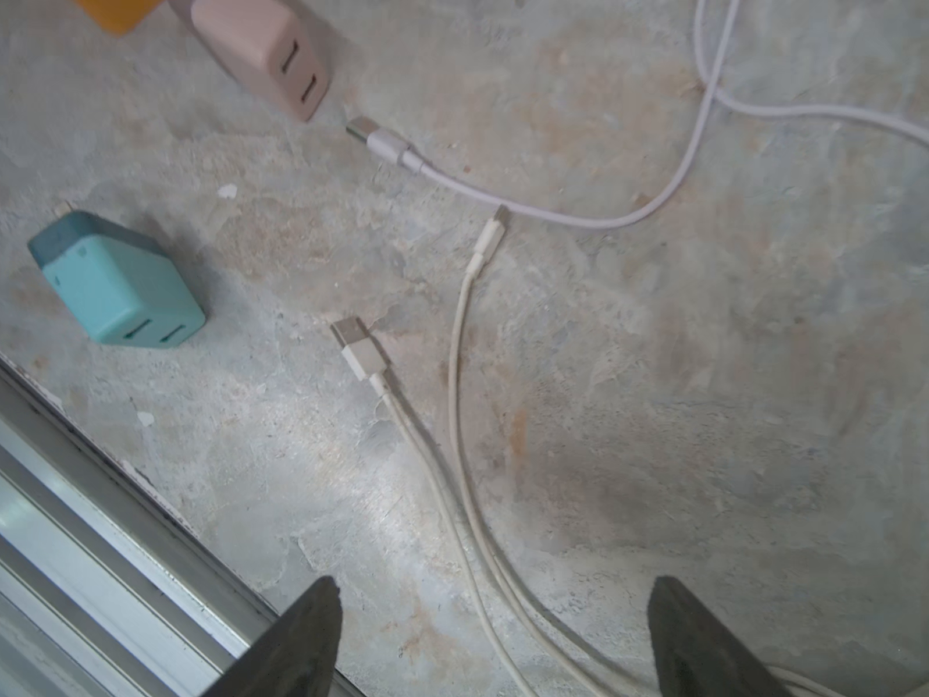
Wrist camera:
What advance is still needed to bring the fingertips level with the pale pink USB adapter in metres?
about 0.134 meters
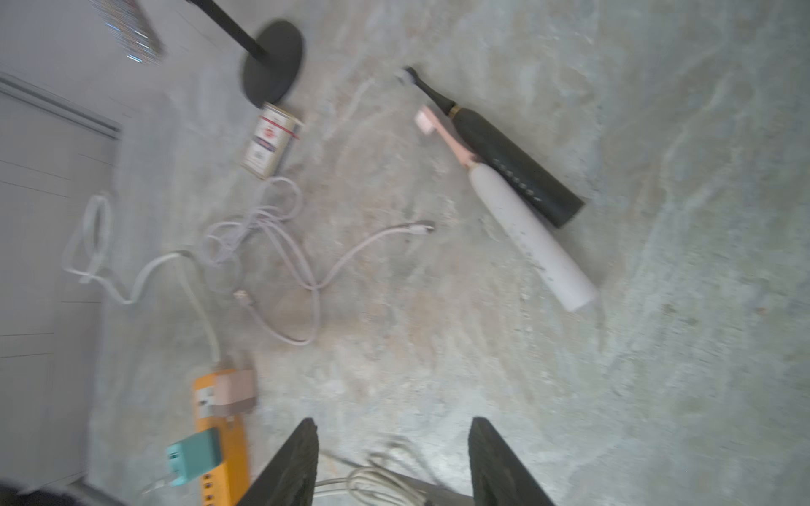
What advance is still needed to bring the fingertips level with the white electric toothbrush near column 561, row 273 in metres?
about 0.132 meters
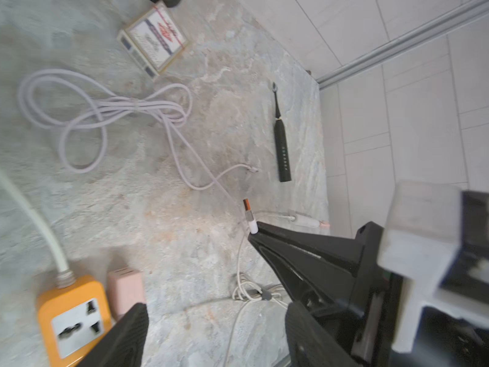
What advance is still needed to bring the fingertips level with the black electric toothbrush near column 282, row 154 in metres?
about 0.387 meters
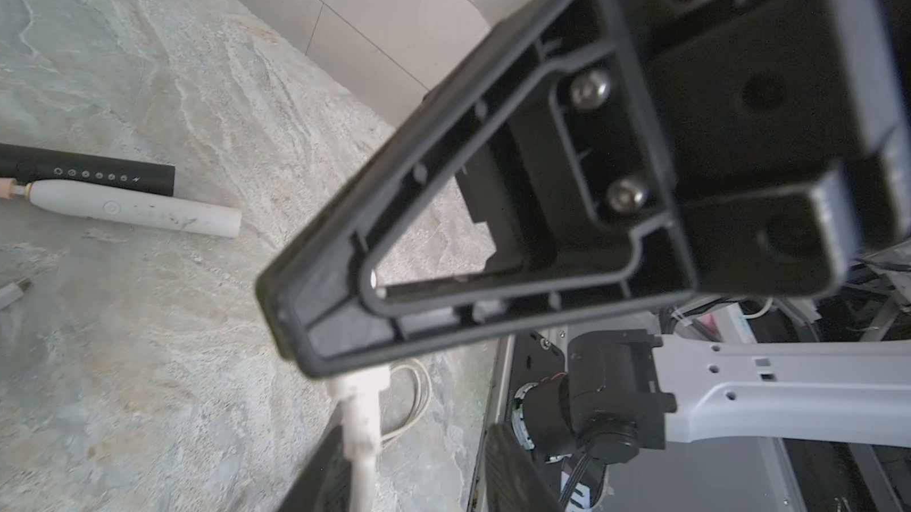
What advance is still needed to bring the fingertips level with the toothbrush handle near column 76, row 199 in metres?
about 0.183 meters
